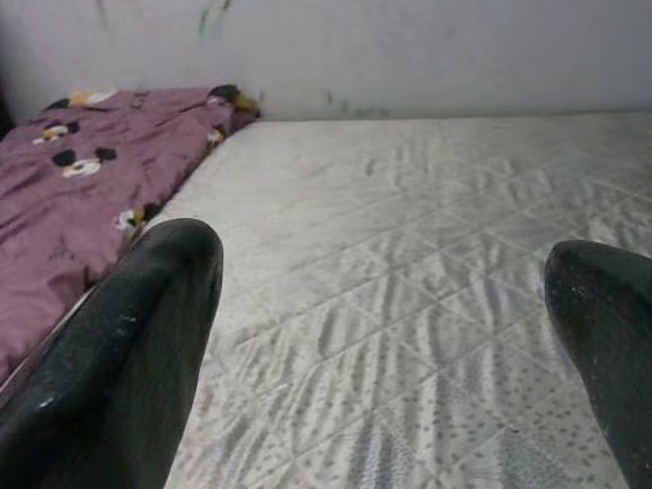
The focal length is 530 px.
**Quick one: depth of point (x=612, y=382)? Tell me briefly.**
Point (x=612, y=382) appears at a camera distance of 7.9 cm.

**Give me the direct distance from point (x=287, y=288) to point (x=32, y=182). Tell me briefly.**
The Euclidean distance from point (x=287, y=288) to point (x=32, y=182) measures 68.8 cm.

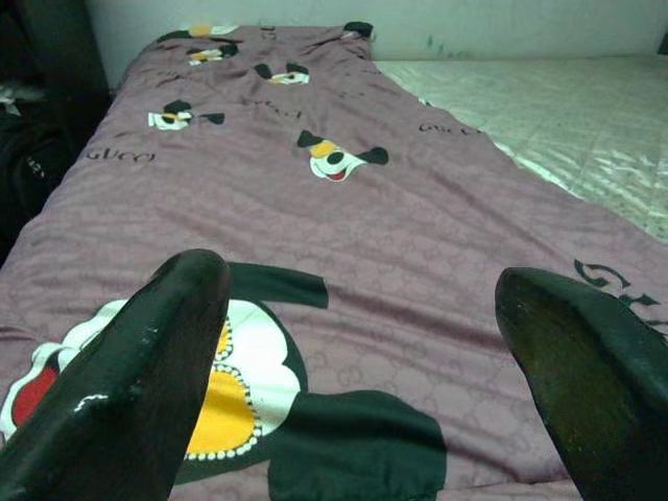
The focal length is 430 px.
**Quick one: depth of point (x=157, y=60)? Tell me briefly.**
Point (x=157, y=60) appears at a camera distance of 101.1 cm.

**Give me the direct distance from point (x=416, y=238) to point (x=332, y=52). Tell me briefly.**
The Euclidean distance from point (x=416, y=238) to point (x=332, y=52) measures 88.7 cm.

